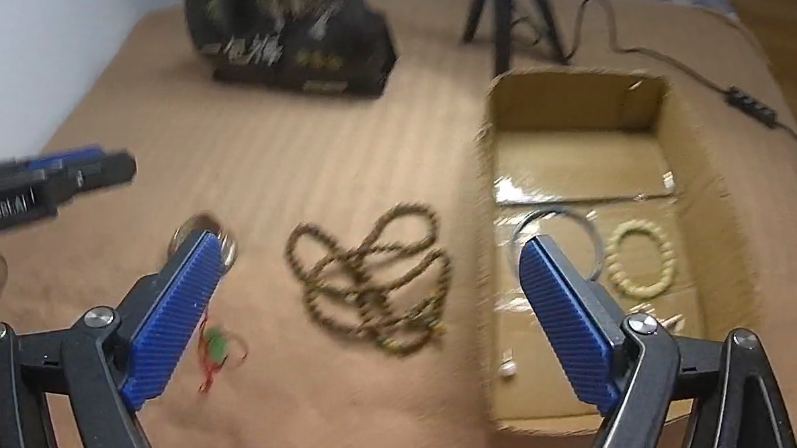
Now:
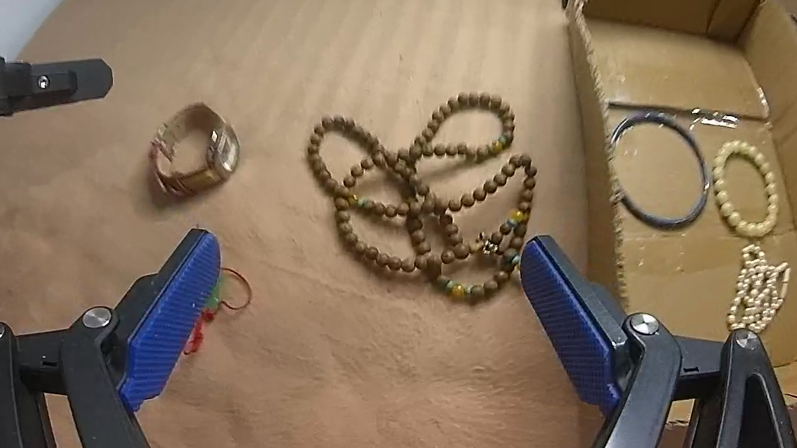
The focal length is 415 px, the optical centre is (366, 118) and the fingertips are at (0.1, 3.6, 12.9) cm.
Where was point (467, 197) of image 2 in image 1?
[400, 280]
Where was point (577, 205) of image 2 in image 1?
[485, 283]
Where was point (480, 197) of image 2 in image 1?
[409, 280]
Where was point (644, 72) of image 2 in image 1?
[551, 172]
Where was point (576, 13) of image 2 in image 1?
[476, 141]
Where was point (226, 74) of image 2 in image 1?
[224, 188]
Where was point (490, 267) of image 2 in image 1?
[416, 329]
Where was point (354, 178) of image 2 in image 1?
[319, 269]
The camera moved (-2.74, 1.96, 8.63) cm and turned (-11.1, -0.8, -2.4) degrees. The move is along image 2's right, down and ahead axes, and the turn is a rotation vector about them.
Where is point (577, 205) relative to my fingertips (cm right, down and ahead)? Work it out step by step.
Same point in image 1: (485, 283)
Lens distortion: too large to triangulate
Depth ≈ 19.1 cm
Right of the camera ≈ 10.9 cm
Down from the camera ≈ 4.5 cm
From the fingertips = (right, down, depth) - fingertips = (10.9, 4.5, 19.1) - (0.1, 3.6, 12.9) = (10.8, 0.9, 6.2) cm
If I closed now, would that point be between the fingertips? no
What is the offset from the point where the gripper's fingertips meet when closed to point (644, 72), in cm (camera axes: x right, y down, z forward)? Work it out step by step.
Same point in image 1: (551, 172)
Lens distortion: too large to triangulate
Depth ≈ 22.4 cm
Right of the camera ≈ 18.0 cm
Down from the camera ≈ -3.0 cm
From the fingertips = (right, down, depth) - fingertips = (18.0, -3.0, 22.4) - (0.1, 3.6, 12.9) = (17.9, -6.6, 9.5) cm
If I closed now, would that point be between the fingertips? no
